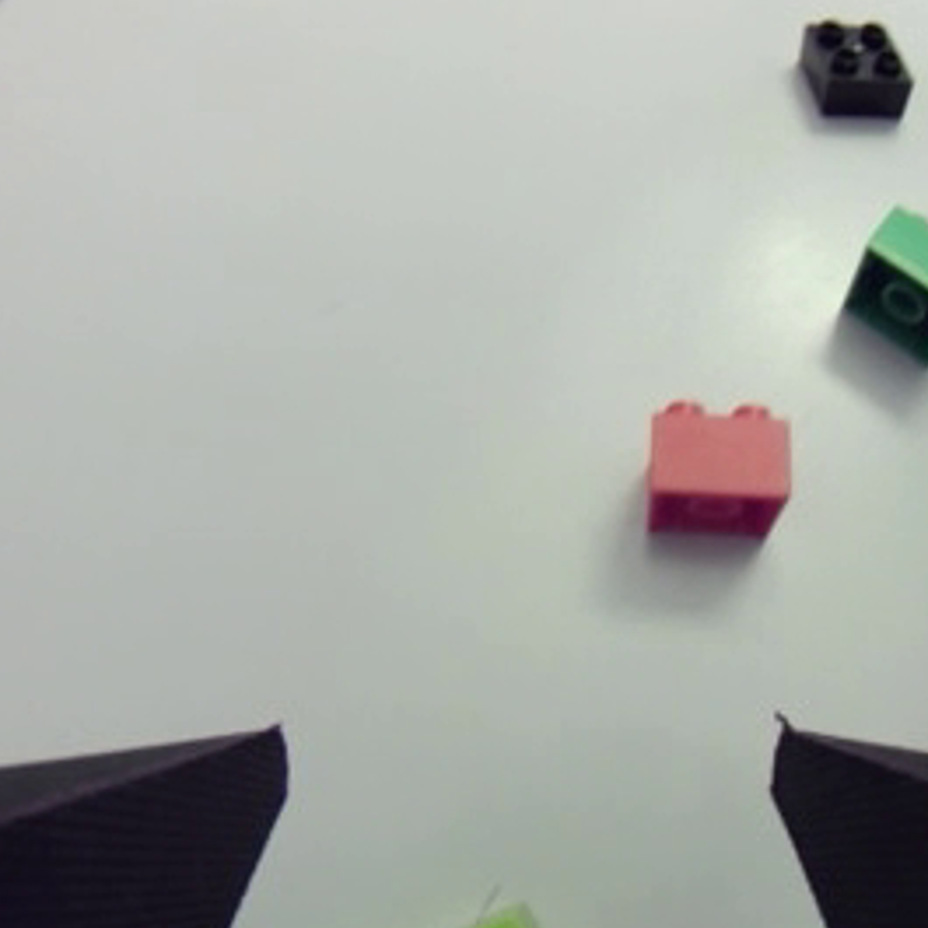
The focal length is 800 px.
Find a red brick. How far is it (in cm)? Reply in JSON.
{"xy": [726, 467], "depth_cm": 16.9}
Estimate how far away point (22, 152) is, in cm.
28.7
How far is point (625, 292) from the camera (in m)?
0.22
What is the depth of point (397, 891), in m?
0.18
